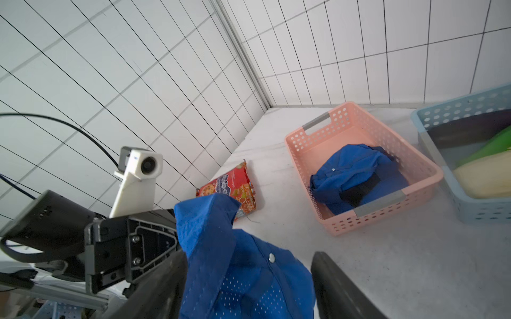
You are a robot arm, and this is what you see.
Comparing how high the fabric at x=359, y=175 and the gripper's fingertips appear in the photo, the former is higher.
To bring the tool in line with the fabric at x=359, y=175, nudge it right.
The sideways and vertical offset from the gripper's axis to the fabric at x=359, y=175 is 0.23 m right and 0.11 m down.
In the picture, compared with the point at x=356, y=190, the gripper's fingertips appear lower.
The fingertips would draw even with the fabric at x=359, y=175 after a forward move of 0.26 m.
